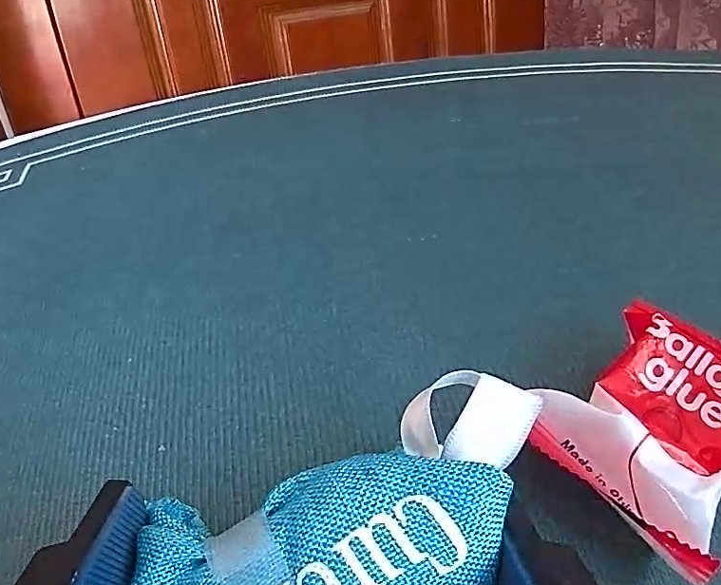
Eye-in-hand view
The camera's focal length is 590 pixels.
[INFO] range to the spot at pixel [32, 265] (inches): 9.0
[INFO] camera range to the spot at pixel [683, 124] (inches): 11.5
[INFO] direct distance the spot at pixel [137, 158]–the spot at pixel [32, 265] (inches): 3.5
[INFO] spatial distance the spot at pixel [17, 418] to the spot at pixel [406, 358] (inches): 5.1
